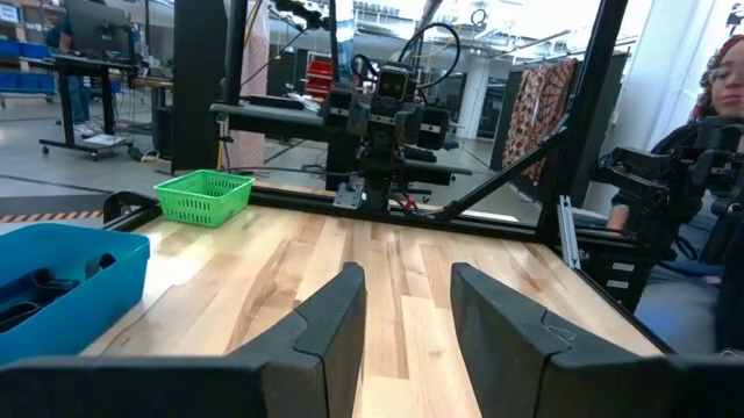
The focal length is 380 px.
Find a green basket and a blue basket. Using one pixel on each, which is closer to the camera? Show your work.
Green basket: at (202, 197), depth ≈ 58.8 cm
Blue basket: at (55, 247), depth ≈ 39.9 cm
Depths: 39.9 < 58.8
Closer: blue basket
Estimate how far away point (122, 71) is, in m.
3.834
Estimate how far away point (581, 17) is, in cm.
428.3
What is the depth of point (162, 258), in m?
0.494
